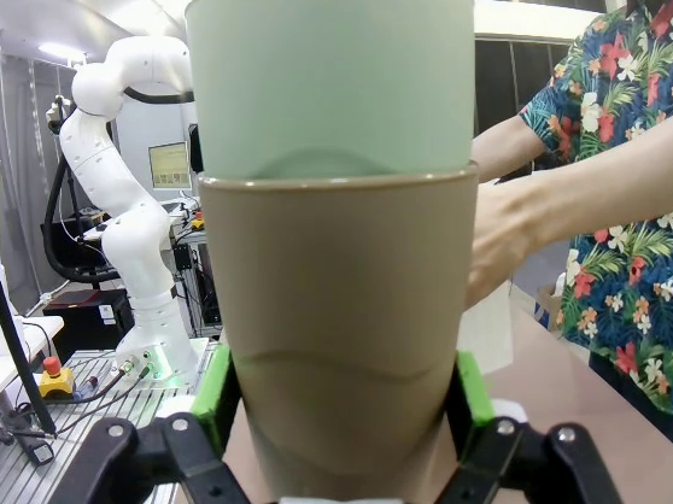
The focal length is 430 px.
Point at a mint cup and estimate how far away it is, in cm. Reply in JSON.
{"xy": [332, 63], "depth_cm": 7.7}
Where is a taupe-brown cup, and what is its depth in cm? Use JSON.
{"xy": [340, 271], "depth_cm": 8.8}
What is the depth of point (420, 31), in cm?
7.8
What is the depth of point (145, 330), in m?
0.93
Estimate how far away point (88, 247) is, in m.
2.39
